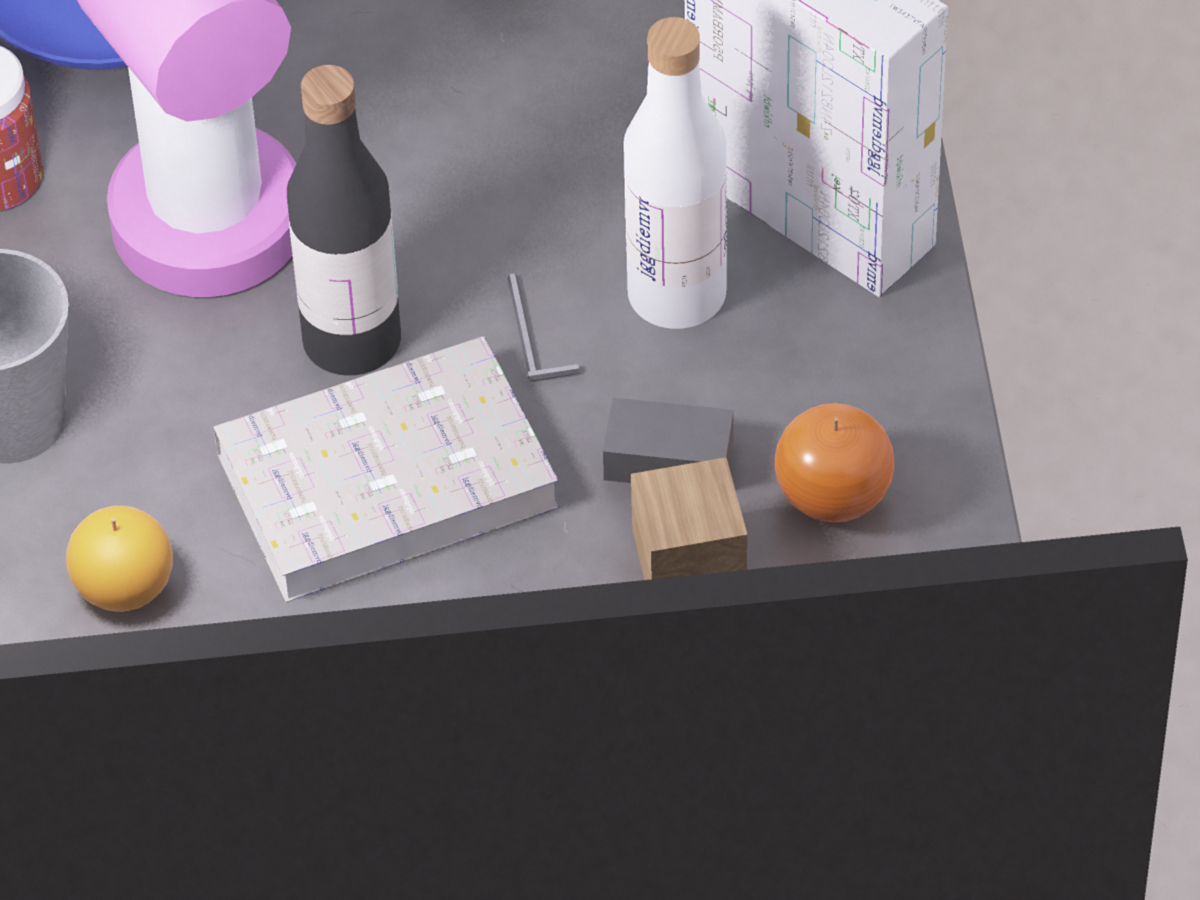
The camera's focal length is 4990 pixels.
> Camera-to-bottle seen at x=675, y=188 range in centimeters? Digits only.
292
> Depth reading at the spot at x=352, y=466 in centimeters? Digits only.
293
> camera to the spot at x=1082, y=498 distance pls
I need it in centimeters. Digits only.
393
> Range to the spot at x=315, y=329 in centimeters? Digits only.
298
